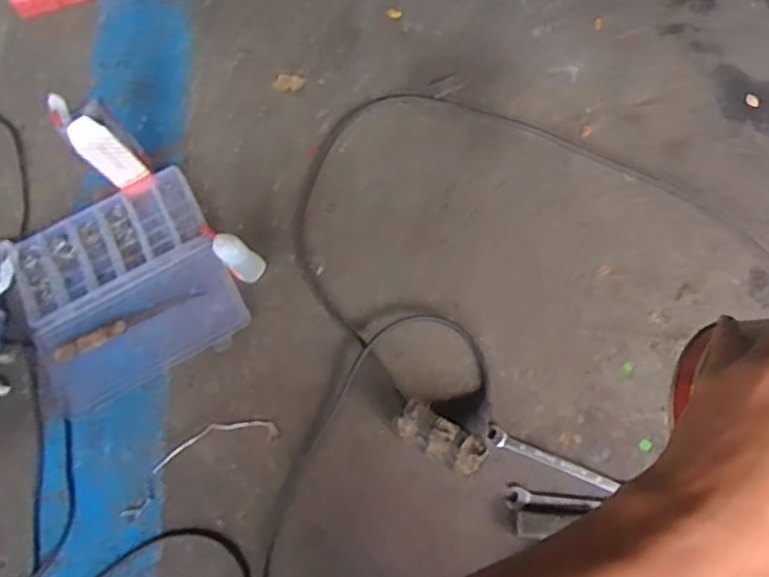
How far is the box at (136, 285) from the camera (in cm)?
73.5
